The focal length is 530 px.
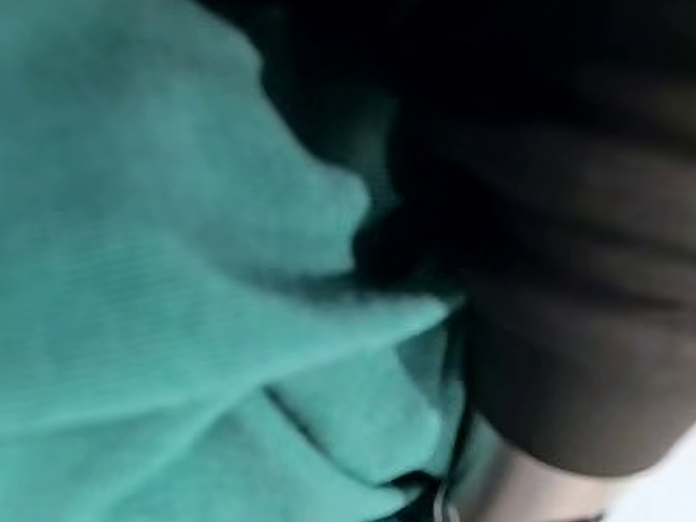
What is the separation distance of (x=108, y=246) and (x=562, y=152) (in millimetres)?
64

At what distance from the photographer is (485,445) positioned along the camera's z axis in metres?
0.103

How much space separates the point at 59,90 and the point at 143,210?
0.020 meters

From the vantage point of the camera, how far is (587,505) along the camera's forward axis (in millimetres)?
106

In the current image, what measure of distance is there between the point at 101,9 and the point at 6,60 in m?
0.014

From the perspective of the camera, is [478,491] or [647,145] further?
[478,491]

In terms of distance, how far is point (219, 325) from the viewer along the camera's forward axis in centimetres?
7.4

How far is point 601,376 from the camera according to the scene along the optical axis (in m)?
0.089

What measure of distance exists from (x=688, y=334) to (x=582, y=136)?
3.7 cm

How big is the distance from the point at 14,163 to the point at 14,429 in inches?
1.37

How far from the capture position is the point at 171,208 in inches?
2.95

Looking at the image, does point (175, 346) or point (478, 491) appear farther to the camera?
point (478, 491)

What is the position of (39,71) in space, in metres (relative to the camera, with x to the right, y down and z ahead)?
(-0.041, -0.025, 0.077)

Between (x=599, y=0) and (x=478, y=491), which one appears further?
(x=478, y=491)

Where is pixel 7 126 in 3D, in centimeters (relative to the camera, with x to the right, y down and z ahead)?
(-4.5, -1.8, 7.6)

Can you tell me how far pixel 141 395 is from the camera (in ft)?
0.236

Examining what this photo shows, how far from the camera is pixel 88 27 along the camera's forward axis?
0.079 meters

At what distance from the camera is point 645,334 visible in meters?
0.083

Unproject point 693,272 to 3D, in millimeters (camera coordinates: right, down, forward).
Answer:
(54, 2, 80)

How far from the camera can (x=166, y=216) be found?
0.074 meters
